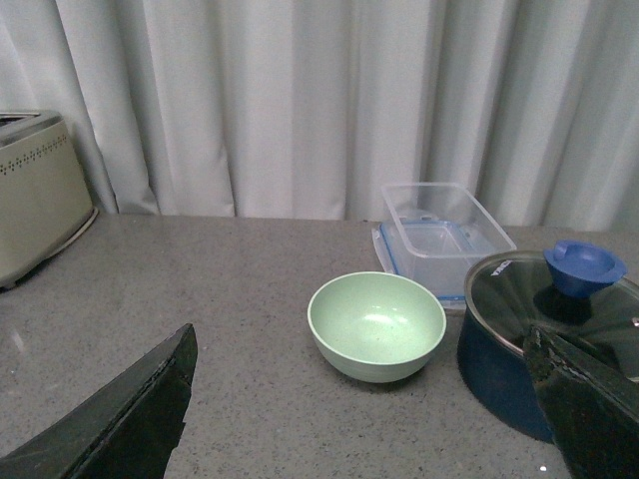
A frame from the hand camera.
<question>Question for the scene: gripper goes 400 mm ahead in its facing direction — is the dark blue lidded pot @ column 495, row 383 still beyond it?
Options: No | Yes</question>
<answer>No</answer>
<question>The green bowl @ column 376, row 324 on the left side of the tool?
Options: Yes | No</question>
<answer>No</answer>
<question>how far sideways is the dark blue lidded pot from the tool tip
Options: right 145 mm | left 145 mm</question>
<answer>right 145 mm</answer>
<question>what is distance of the green bowl to the camera
Options: 316 mm | 451 mm | 645 mm | 221 mm</question>
<answer>451 mm</answer>
<question>tell me up or down in the wrist image to point at the dark blue lidded pot
Options: down | up</question>
<answer>down</answer>
